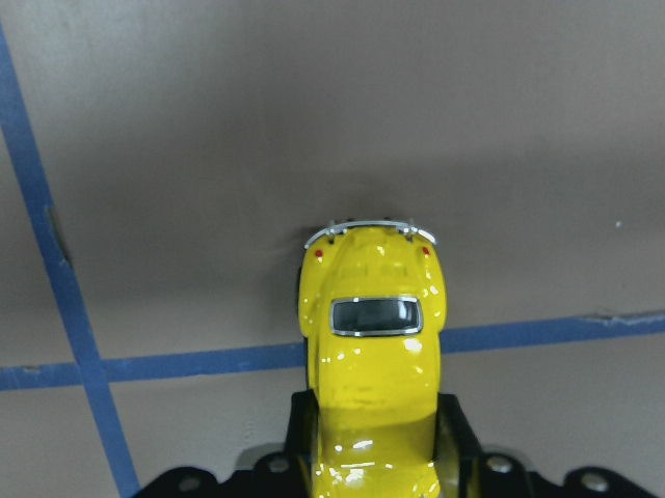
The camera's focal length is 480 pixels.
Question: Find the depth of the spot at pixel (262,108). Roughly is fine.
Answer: Its depth is about 0.15 m.

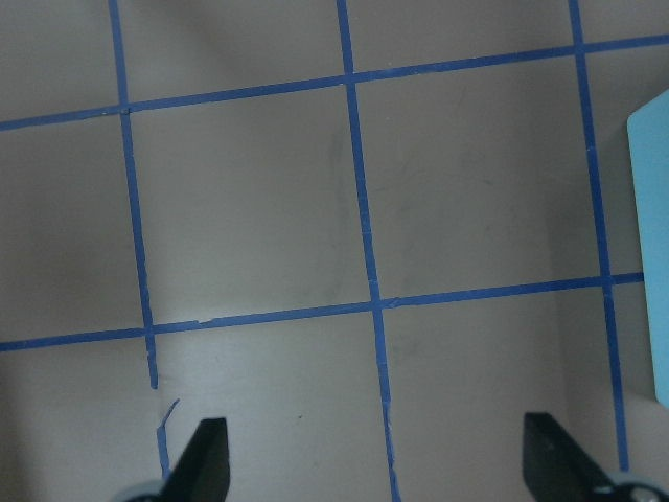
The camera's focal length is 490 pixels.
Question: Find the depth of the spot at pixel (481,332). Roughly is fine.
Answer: Its depth is about 0.51 m.

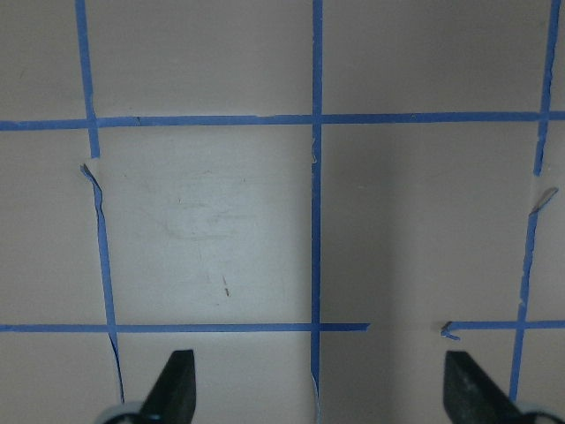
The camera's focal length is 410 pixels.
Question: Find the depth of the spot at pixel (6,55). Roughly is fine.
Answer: Its depth is about 0.43 m.

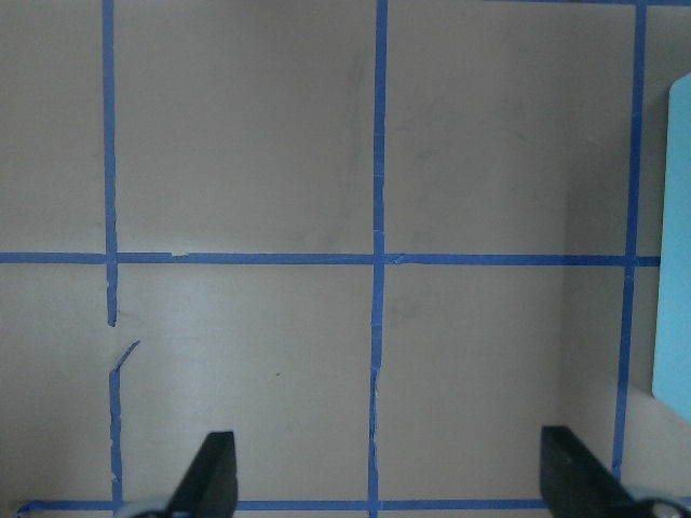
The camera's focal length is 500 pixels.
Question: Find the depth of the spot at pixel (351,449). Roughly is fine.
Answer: Its depth is about 0.48 m.

